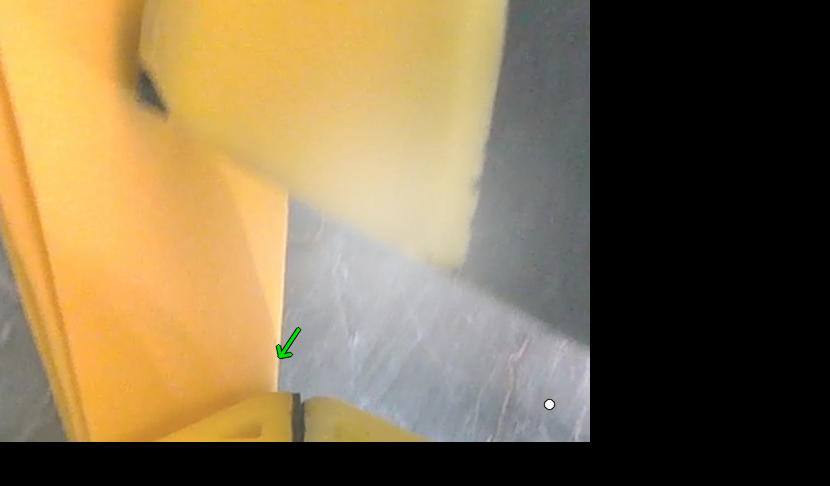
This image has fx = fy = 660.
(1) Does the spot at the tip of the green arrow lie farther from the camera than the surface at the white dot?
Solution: nope
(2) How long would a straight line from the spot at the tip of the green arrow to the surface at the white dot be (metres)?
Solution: 0.142 m
